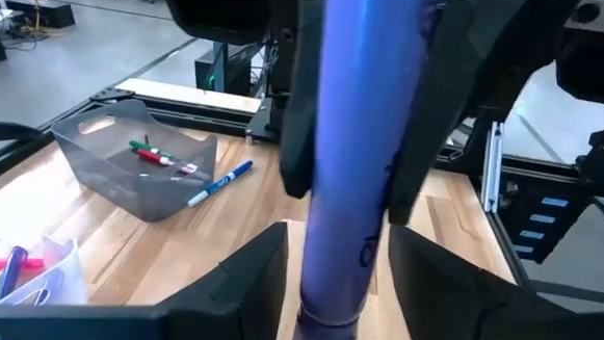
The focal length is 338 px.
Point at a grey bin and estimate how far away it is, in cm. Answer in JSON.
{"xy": [136, 164], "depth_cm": 53.2}
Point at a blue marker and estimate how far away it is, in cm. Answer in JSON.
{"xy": [219, 185], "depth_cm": 51.0}
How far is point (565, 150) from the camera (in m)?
2.266
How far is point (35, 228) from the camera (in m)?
0.410
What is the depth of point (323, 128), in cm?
6.9
